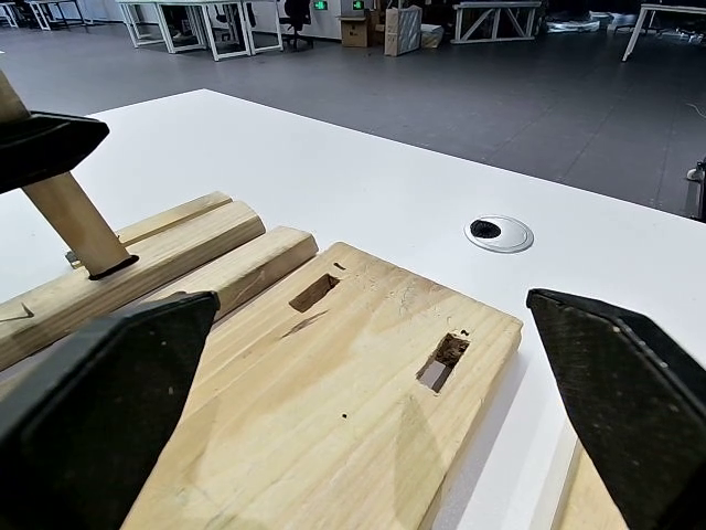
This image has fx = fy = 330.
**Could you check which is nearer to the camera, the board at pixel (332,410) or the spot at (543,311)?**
Closer: the spot at (543,311)

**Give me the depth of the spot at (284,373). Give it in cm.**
I'd say 16.0 cm.

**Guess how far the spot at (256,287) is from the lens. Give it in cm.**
Roughly 23.4 cm.

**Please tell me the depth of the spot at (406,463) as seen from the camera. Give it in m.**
It's about 0.129 m away.

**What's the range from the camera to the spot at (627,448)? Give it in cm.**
About 6.2 cm.

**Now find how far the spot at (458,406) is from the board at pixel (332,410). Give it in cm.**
The distance is about 5.5 cm.

